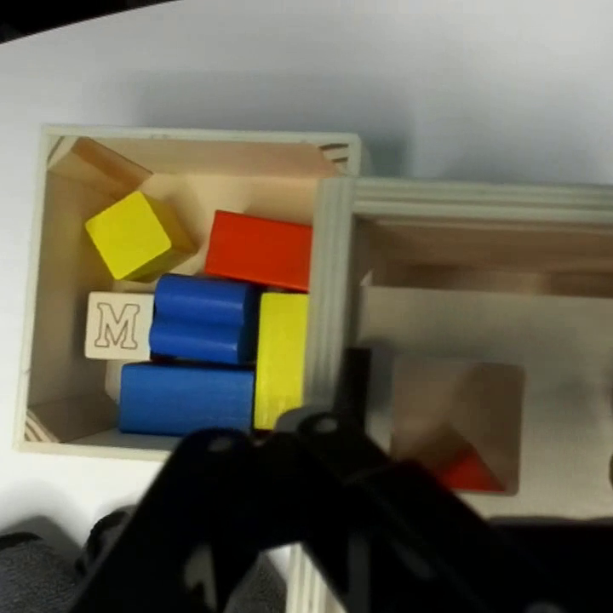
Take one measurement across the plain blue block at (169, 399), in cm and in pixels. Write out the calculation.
Physical size ~ 5.9 cm
Edges: (119, 397), (252, 404)
Size in pixels = sqrt((252 - 119)**2 + (404 - 397)**2) = 133 px
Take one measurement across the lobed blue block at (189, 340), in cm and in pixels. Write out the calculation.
Physical size ~ 4.5 cm
Edges: (149, 336), (255, 347)
Size in pixels = sqrt((255 - 149)**2 + (347 - 336)**2) = 107 px
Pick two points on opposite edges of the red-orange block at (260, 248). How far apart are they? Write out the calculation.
Physical size ~ 2.8 cm
Edges: (255, 282), (266, 219)
Size in pixels = sqrt((266 - 255)**2 + (282 - 219)**2) = 64 px
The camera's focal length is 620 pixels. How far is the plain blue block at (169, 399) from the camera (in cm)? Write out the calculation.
Depth = focal length * physical size / size in pixels = 620 * 5.9 / 133 = 27.5 cm
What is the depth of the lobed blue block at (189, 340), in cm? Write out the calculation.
Depth = focal length * physical size / size in pixels = 620 * 4.5 / 107 = 26.1 cm
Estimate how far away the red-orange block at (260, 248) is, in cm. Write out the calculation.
Depth = focal length * physical size / size in pixels = 620 * 2.8 / 64 = 27.1 cm
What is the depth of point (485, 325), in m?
0.158
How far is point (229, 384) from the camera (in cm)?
27.1
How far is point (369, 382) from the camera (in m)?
0.158
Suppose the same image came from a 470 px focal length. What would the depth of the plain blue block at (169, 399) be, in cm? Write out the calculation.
Depth = focal length * physical size / size in pixels = 470 * 5.9 / 133 = 20.8 cm
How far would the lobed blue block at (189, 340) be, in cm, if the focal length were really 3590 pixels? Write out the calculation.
Depth = focal length * physical size / size in pixels = 3590 * 4.5 / 107 = 151.0 cm
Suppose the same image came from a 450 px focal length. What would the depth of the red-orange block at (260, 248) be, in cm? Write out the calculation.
Depth = focal length * physical size / size in pixels = 450 * 2.8 / 64 = 19.7 cm
